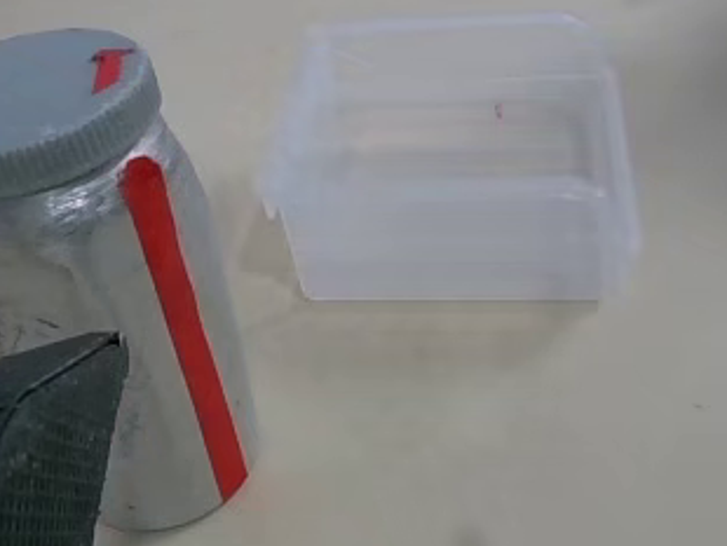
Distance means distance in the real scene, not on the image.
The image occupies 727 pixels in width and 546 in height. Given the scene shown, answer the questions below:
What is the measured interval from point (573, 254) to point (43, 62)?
6.16 inches

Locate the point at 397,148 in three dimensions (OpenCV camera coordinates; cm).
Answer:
(1.2, -4.4, 33.7)

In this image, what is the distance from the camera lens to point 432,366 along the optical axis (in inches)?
9.92

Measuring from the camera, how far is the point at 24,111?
0.518ft

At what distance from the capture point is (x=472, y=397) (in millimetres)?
242

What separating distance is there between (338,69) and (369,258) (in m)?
0.111

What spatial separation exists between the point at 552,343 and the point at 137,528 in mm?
118

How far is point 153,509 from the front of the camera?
0.213 meters

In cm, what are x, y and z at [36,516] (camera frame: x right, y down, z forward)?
(-2.7, 2.0, 7.6)

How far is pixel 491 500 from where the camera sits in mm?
215

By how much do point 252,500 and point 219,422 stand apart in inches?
1.21

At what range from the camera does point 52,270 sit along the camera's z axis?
163 mm

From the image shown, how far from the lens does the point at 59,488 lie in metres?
0.082

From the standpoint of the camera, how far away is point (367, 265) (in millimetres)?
274

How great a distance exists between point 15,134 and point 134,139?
0.064ft

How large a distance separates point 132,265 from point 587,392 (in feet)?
0.408

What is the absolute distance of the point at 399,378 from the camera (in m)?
0.250

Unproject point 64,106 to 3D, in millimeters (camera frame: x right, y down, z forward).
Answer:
(-50, -28, 157)
